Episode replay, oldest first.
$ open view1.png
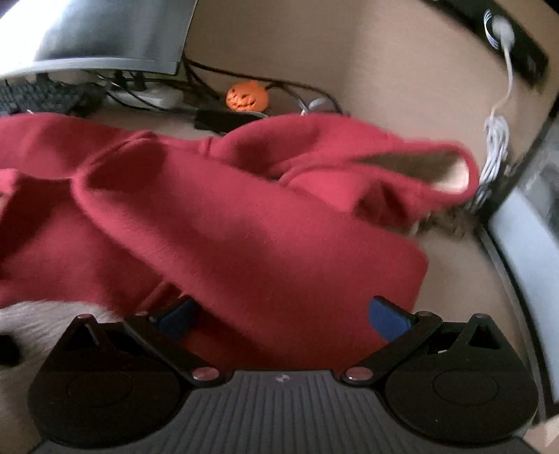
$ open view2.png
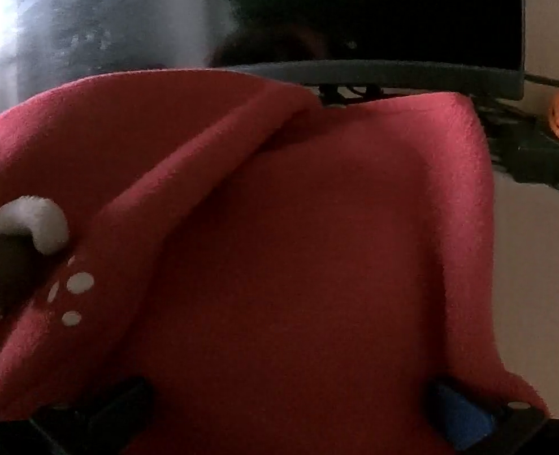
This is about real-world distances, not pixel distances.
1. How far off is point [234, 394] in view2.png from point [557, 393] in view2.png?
Around 14.8 cm, point to point.
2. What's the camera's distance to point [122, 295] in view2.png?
I'd say 12.4 cm.
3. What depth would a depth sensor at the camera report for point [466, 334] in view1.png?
The camera is 6.5 cm from point [466, 334] in view1.png.
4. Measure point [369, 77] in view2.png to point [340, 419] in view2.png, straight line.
Around 24.2 cm.
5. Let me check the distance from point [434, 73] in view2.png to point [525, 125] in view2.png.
Looks like 12.1 cm.
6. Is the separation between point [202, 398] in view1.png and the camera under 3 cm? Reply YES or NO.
NO
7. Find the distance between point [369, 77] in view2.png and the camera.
Close to 28.5 cm.
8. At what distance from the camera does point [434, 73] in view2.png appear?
About 26.2 cm.
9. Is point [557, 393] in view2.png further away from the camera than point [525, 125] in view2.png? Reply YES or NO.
NO
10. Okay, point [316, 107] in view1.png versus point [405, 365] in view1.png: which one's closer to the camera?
I'd say point [405, 365] in view1.png.
